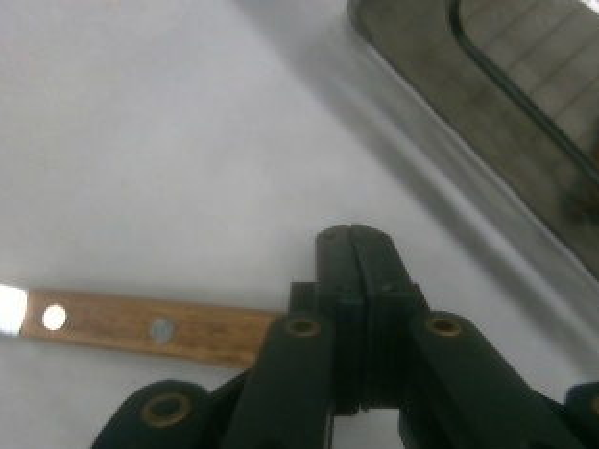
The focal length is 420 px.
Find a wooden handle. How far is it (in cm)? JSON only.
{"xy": [146, 329], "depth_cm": 10.4}
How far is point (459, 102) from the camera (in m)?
0.116
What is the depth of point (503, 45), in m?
0.135
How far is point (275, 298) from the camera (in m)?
0.117
